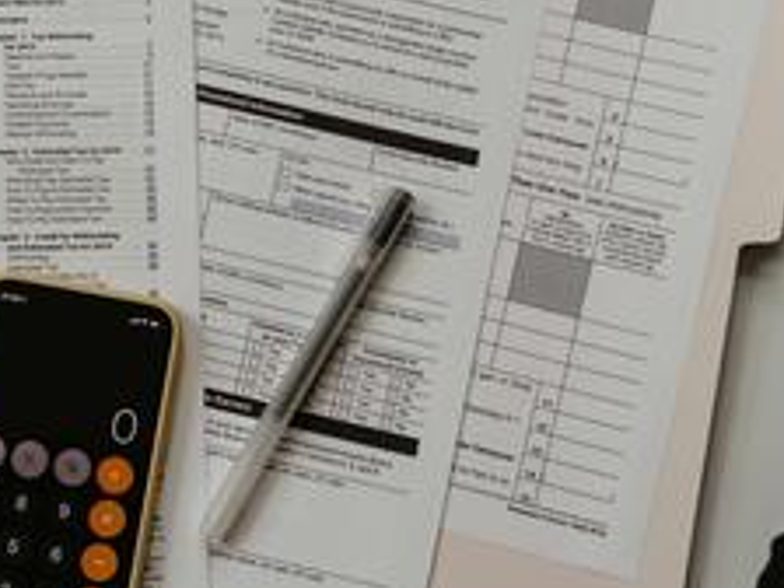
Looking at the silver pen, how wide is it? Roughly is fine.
1 centimetre.
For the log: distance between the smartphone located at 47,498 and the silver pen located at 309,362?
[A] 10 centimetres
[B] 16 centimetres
[A]
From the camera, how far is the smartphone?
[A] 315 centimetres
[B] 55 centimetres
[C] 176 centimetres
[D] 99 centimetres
[D]
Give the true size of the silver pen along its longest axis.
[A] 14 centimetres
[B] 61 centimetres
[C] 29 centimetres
[A]
